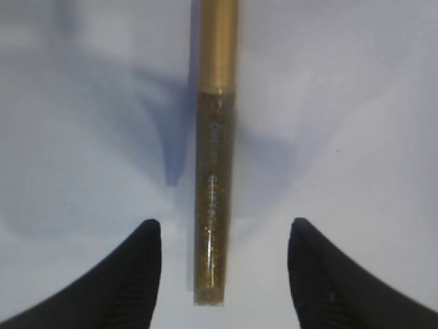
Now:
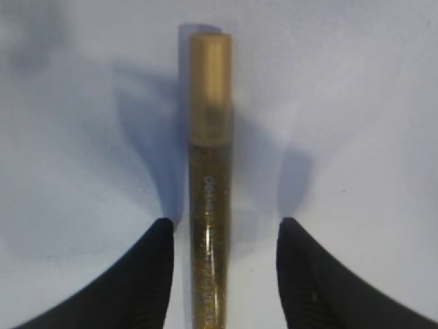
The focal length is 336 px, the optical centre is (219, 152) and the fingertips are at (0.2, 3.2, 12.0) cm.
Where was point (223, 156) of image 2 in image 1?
[227, 104]
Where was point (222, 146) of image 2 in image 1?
[227, 93]
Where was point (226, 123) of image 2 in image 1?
[232, 70]
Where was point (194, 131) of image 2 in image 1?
[202, 81]
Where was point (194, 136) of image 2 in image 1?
[202, 85]
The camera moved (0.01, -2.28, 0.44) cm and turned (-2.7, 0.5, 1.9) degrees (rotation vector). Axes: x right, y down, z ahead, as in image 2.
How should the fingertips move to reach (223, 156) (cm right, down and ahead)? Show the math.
Match in image 1: (227, 104)
Lens distortion: small
Without the rotation = (227, 104) rotated by (2.7, -0.5, -1.9) degrees = (222, 88)
Shift in y = 88 − 156 = -68 px
Pixels from centre = 88 − 152 = -64 px
Depth = (focal length × move down − pixels from centre × move ahead) / shift = (336 × (-2.28) − (-64) × 0.44) / (-68) = (-766.08 − (-28.16)) / (-68) = -737.92 / (-68) = 10.9 cm
Right of the camera = (x − centre x) × depth / focal length = (223 − 219) × 10.9 / 336 = 0.1 cm
Down from the camera = (y − centre y) × depth / focal length = (156 − 152) × 10.9 / 336 = 0.1 cm
Offset = (right, down, depth) − fingertips = (0.1, 0.1, 10.9) − (0.2, 3.2, 12.0) = (-0.1, -3.1, -1.1) cm
Between the fingers? no
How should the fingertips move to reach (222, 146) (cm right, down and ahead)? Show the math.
Match in image 1: (227, 93)
Lens distortion: small
Without the rotation = (227, 93) rotated by (2.7, -0.5, -1.9) degrees = (222, 76)
Shift in y = 76 − 146 = -70 px
Pixels from centre = 76 − 152 = -76 px
Depth = (focal length × move down − pixels from centre × move ahead) / shift = (336 × (-2.28) − (-76) × 0.44) / (-70) = (-766.08 − (-33.44)) / (-70) = -732.64 / (-70) = 10.5 cm
Right of the camera = (x − centre x) × depth / focal length = (222 − 219) × 10.5 / 336 = 0.1 cm
Down from the camera = (y − centre y) × depth / focal length = (146 − 152) × 10.5 / 336 = -0.2 cm
Offset = (right, down, depth) − fingertips = (0.1, -0.2, 10.5) − (0.2, 3.2, 12.0) = (-0.1, -3.4, -1.5) cm
Between the fingers? no
